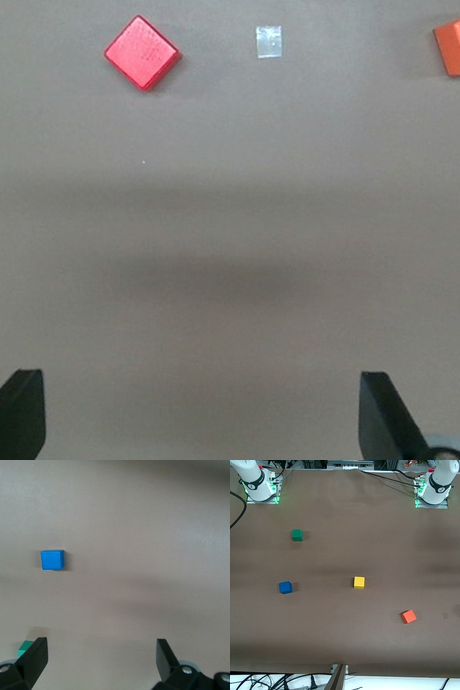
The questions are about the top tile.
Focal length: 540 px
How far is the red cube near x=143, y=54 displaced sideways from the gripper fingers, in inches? Left: 3.0 in
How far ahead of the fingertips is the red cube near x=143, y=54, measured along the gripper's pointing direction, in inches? 13.5 in
